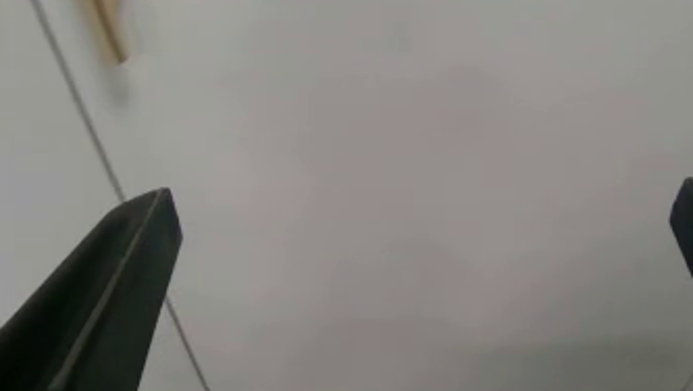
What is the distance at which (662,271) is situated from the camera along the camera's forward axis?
43.8 centimetres

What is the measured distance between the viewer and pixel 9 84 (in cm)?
34.2

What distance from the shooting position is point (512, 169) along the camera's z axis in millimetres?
372

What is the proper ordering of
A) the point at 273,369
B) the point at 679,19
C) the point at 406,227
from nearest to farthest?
the point at 679,19 < the point at 406,227 < the point at 273,369

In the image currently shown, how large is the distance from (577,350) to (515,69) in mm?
284

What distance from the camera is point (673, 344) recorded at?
0.504 metres

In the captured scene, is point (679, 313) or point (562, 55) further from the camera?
point (679, 313)

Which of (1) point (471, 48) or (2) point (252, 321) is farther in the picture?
(2) point (252, 321)

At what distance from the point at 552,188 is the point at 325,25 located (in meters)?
0.163

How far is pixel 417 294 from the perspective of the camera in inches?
18.24

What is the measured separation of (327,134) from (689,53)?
0.591ft

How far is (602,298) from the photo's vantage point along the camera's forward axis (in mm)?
461

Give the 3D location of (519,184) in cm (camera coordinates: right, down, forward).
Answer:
(9.9, -0.6, 38.0)

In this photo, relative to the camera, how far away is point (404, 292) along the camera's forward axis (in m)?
0.461

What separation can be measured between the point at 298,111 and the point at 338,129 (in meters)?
0.023

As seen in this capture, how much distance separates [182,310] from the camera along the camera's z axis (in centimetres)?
48.9

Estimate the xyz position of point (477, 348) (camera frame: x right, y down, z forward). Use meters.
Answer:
(0.103, 0.119, 0.516)

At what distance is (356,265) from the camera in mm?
441

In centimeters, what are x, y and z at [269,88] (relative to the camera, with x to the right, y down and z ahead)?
(-3.7, -5.2, 33.7)

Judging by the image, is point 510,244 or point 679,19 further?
point 510,244

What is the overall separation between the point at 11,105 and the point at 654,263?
0.390 metres

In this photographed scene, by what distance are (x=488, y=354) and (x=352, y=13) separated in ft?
1.044

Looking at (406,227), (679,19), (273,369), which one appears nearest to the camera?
(679,19)
